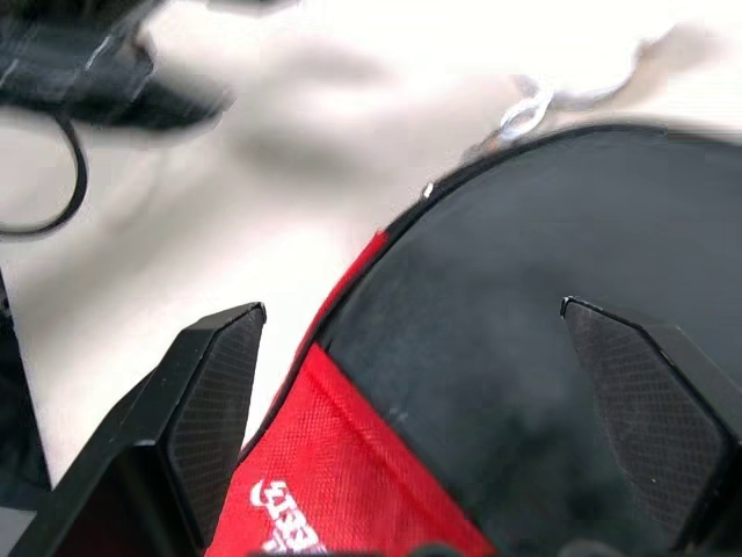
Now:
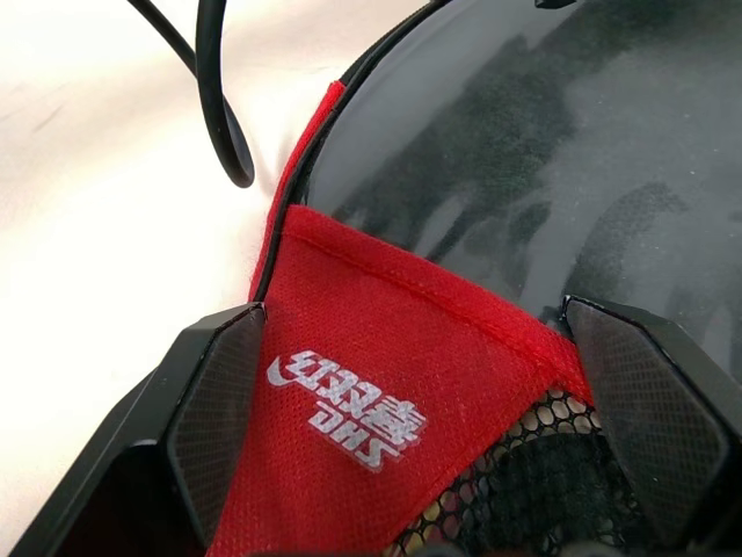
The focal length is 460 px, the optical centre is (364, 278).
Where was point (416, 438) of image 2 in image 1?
out of view
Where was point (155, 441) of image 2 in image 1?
on the gripper
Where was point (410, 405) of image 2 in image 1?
out of view
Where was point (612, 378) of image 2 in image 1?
on the gripper
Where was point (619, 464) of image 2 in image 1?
on the gripper
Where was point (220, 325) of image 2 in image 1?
on the gripper
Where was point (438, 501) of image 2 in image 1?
out of view
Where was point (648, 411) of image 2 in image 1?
on the gripper
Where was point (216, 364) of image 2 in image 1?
on the gripper
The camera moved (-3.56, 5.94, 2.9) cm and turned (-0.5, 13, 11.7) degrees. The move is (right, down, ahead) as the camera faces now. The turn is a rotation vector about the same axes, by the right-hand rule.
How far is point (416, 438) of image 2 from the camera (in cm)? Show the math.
In image 1: out of view, so can't triangulate
Depth by eye ≈ 9.0 cm
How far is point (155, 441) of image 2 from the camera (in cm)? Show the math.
In image 1: it moves with the camera, so can't triangulate
Depth by eye ≈ 5.9 cm
